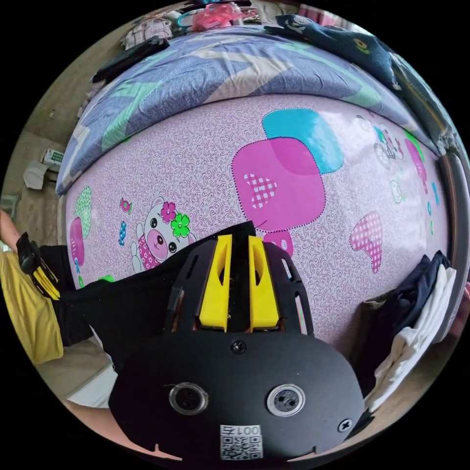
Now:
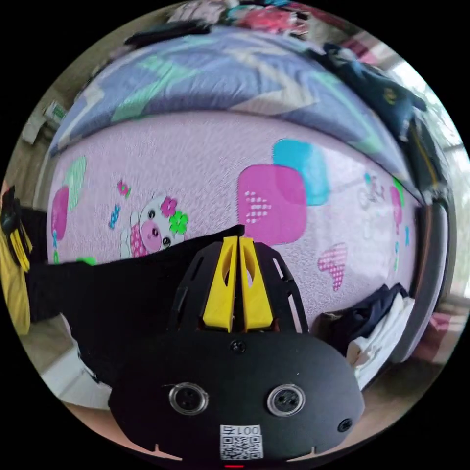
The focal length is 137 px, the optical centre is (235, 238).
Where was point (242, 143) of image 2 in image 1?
[228, 128]
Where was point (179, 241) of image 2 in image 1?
[185, 244]
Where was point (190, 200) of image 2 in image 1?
[187, 200]
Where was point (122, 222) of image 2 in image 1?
[129, 237]
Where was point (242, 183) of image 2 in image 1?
[237, 168]
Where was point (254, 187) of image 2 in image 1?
[253, 168]
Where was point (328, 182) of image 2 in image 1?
[337, 143]
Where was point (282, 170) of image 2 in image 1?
[279, 142]
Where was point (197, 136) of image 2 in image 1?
[182, 136]
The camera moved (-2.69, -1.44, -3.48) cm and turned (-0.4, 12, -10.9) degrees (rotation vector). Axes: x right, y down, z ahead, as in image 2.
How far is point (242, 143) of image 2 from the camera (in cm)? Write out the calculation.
Same point in image 1: (228, 128)
Lens distortion: too large to triangulate
Estimated depth ≈ 21.8 cm
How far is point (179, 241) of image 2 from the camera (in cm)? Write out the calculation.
Same point in image 1: (185, 244)
Lens distortion: small
Corrected for the turn = (185, 244) rotated by (0.4, -12, 10.9) degrees = (149, 230)
Parallax in x = 149 - 179 = -30 px
Pixels from centre = 149 - 235 = -86 px
Depth = (focal length · move right - pixels from centre · move ahead) / parallax = (137 · (-2.69) - (-86) · (-3.48)) / (-30) = (-368.53 - 299.28) / (-30) = -667.81 / (-30) = 22.3 cm
